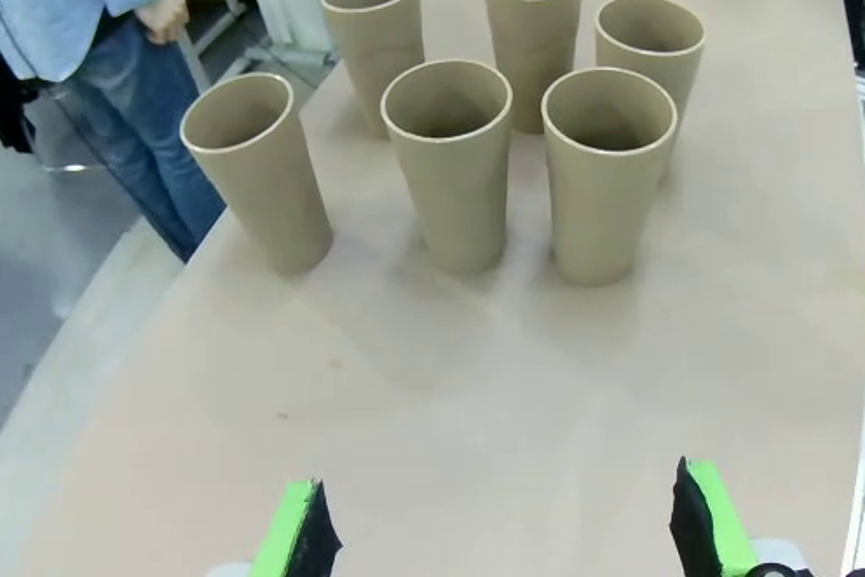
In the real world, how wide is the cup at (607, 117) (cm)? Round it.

about 7 cm

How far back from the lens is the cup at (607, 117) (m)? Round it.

about 0.43 m

